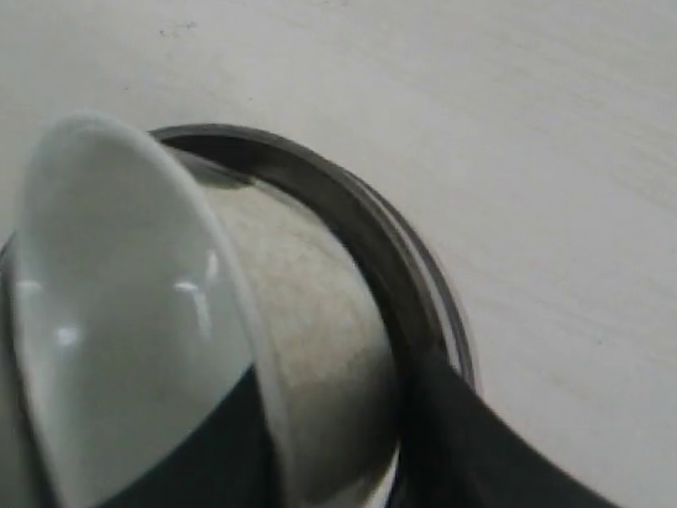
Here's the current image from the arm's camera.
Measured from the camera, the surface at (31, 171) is 27.5 cm away.
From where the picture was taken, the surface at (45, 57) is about 29.1 cm away.
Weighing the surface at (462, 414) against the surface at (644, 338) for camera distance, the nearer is the surface at (462, 414).
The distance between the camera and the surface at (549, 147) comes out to 20.9 cm.
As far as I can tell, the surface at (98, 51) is 28.1 cm from the camera.
